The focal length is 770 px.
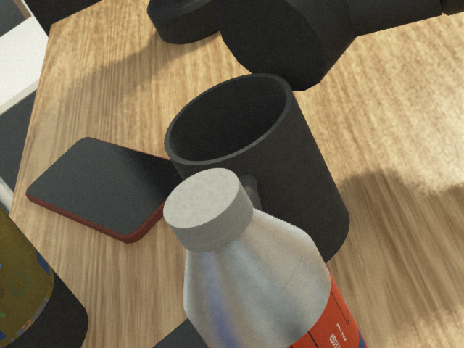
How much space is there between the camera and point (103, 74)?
74.2 cm

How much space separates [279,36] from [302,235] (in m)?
0.15

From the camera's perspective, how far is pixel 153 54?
2.391 feet

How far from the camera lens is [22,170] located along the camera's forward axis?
66.6cm

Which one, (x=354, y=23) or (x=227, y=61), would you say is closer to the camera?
(x=354, y=23)

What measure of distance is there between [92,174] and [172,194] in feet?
1.06

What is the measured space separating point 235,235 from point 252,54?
0.18 m

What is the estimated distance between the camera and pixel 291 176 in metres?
0.40

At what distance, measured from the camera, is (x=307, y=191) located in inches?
16.00

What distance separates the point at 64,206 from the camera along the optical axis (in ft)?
1.89

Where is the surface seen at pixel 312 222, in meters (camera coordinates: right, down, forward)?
(0.043, 0.026, 0.415)

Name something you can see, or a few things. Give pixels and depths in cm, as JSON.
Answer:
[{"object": "bottle", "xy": [253, 272], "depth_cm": 27.5}]

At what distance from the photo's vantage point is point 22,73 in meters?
1.94

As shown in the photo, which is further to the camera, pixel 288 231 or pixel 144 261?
pixel 144 261

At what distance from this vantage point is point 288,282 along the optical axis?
27.9 cm

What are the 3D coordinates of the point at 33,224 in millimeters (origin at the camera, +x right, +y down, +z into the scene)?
(-152, 39, 592)

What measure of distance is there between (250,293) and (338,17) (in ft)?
0.60

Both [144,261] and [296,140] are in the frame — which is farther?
[144,261]
